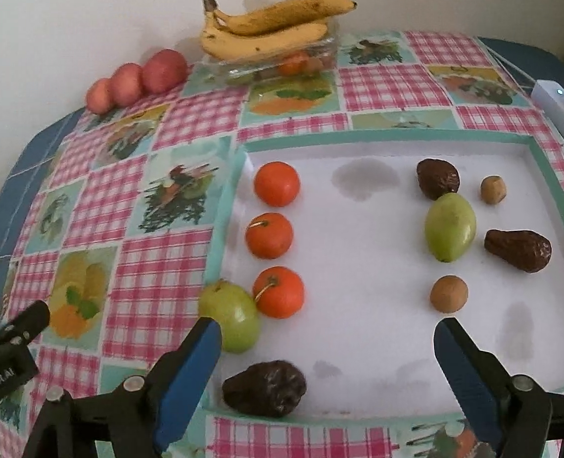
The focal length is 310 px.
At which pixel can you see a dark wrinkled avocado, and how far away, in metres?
(264,388), 0.158 metres

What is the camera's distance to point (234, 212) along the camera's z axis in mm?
260

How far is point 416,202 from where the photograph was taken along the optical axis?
233 millimetres

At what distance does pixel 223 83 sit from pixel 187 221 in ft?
0.826

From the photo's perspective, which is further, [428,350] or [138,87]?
[138,87]

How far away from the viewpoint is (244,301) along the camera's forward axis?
0.602ft

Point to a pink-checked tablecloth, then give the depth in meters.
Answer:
[139, 197], 0.323 meters

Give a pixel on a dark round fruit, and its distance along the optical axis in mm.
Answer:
(437, 180), 210 mm

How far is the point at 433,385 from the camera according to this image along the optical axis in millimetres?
160

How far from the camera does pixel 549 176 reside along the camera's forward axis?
0.625 feet

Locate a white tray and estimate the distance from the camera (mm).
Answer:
[367,256], 219 mm

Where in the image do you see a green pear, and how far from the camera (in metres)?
(229,315), 0.177 metres

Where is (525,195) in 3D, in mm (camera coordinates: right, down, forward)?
(218, -33, 210)

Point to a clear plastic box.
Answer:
[278, 66]

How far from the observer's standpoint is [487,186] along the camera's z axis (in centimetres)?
20.6

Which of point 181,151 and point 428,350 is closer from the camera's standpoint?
point 428,350

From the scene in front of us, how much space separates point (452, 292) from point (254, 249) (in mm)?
142

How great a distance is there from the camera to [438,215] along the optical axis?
7.40 inches

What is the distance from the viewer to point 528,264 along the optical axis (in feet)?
0.531

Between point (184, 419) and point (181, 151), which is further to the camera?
point (181, 151)

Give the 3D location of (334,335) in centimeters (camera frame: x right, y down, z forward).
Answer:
(3.4, 7.2, 19.5)

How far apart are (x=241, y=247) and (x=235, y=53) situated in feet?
0.823

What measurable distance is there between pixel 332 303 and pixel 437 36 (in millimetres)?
469
